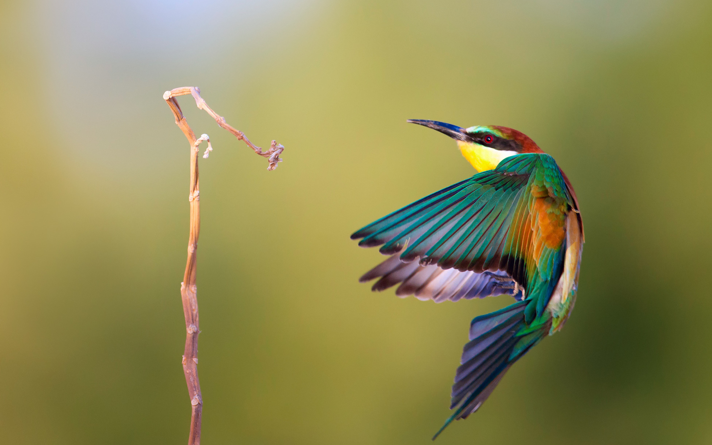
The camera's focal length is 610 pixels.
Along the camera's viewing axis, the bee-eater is 37cm out.
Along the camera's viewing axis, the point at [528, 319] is 40cm out.
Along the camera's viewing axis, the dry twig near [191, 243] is 29cm out.
